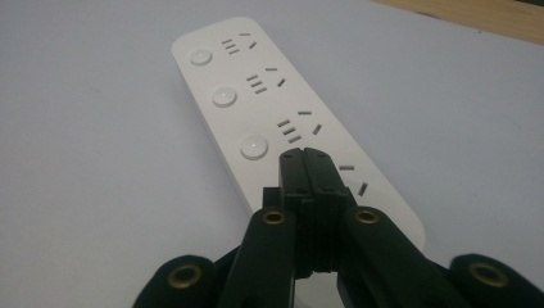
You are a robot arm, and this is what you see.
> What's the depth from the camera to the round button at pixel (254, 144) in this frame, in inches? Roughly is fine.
It's 6 in away.
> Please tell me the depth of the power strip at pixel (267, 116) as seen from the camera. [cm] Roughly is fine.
17 cm.
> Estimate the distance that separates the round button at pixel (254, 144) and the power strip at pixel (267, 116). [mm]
roughly 22 mm
